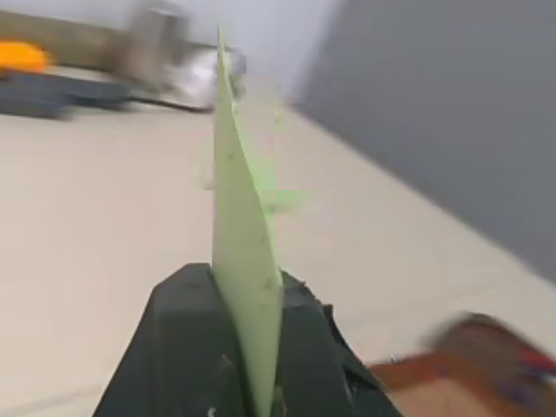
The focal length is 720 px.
Operator: Of pixel column 355, row 22 and pixel column 435, row 345, which lies nearer to the camera?
Robot: Pixel column 435, row 345
Operator: What's the range from the camera to pixel column 167, row 115?
Robot: Around 68cm
Operator: what depth is the tray at column 515, row 370 at
Robot: Around 46cm
Operator: Pixel column 372, row 28 and pixel column 413, row 379: which one is nearer to the camera?
Robot: Pixel column 413, row 379
Operator: Checking: how far is pixel column 435, row 345 from the tray at column 515, row 370?
Robot: Around 5cm
Operator: What's the additional depth of pixel column 359, row 298 compared with pixel column 134, row 363?
Robot: Around 42cm
Operator: In three-dimensional space, how far apart are pixel column 413, row 379 and pixel column 355, row 22?
Robot: Around 64cm
